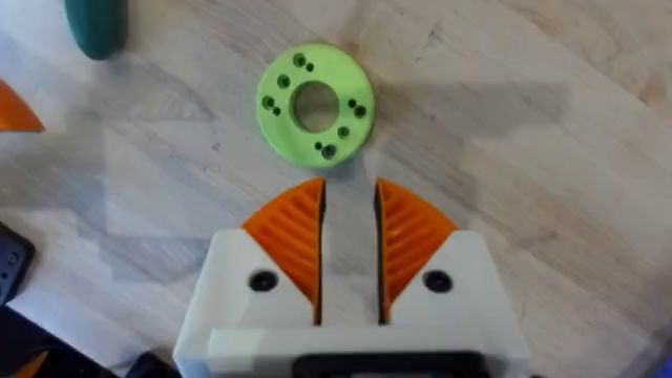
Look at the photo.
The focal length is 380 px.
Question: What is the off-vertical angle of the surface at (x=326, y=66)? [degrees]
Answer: ~87 degrees.

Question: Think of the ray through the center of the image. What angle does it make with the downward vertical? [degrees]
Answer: ~13 degrees.

